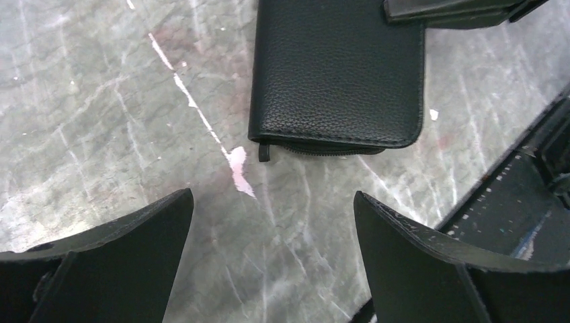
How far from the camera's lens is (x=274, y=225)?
0.591 feet

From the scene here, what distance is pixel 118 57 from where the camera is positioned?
0.161 metres

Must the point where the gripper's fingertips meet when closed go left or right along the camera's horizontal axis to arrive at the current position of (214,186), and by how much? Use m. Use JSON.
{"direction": "left", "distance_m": 0.035}

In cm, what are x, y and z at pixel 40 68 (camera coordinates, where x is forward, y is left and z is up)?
(14.7, 12.5, 4.9)

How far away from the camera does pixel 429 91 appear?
9.84 inches

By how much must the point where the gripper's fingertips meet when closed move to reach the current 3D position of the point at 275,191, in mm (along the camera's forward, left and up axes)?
(34, -1, 0)

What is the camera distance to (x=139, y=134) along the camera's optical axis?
0.523 feet

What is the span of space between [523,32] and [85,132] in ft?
1.410

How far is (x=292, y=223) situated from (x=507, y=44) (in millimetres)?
310

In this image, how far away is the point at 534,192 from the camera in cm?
28.0

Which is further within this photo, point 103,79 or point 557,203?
point 557,203

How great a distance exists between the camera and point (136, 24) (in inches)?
6.60

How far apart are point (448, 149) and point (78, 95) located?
10.53 inches

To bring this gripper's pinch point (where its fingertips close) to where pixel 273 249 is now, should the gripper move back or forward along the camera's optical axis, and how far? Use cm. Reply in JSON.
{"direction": "forward", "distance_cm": 2.8}

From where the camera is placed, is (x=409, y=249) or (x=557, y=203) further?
(x=557, y=203)

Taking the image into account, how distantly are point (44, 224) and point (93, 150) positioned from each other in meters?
0.041

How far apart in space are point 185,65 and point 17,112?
3.38 inches

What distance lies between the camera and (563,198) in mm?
288

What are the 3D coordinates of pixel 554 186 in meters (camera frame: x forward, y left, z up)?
(0.286, -0.269, -0.023)

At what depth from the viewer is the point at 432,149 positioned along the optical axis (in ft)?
0.789

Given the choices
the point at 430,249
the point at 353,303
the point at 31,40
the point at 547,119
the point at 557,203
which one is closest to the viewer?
the point at 430,249

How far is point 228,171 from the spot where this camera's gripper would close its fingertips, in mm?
39

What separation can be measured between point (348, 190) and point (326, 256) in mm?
48

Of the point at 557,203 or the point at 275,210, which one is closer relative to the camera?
the point at 275,210

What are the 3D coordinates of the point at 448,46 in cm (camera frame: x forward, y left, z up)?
(27.0, -15.4, 11.0)

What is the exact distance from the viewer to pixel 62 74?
0.492 feet

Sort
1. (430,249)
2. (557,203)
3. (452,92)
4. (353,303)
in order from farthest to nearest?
(557,203), (452,92), (353,303), (430,249)
